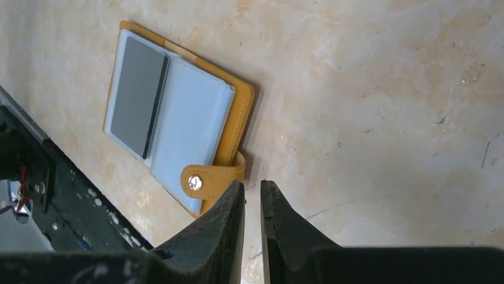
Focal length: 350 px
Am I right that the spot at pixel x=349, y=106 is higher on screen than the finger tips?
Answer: Yes.
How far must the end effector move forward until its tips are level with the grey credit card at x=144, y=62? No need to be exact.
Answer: 14 centimetres in the pointing direction.
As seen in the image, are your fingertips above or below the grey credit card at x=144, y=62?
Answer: The fingertips appear below the grey credit card at x=144, y=62 in the image.
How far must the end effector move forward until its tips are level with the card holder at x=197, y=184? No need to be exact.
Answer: 4 centimetres in the pointing direction.
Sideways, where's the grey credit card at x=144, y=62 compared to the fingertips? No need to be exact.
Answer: My estimate is 9 centimetres to the left.
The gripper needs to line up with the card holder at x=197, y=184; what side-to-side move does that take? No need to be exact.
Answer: Roughly 4 centimetres to the left.
